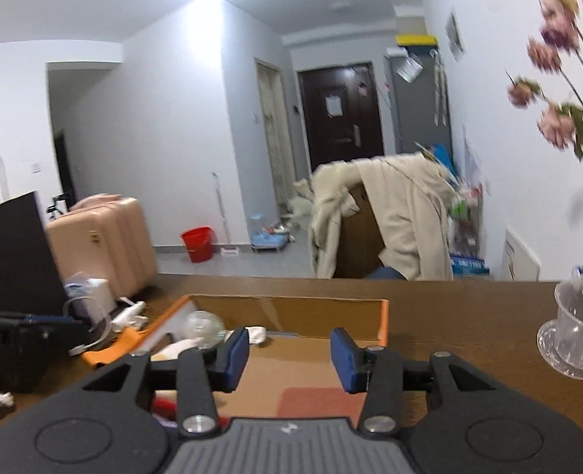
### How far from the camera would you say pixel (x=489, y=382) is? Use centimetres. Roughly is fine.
6 cm

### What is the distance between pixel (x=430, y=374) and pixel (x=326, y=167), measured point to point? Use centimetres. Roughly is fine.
110 cm

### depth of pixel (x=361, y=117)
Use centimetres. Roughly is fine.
428 cm

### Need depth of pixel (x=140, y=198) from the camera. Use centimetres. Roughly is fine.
328 cm

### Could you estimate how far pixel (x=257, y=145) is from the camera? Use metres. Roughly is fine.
3.23 m

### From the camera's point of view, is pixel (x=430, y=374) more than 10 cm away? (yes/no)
no

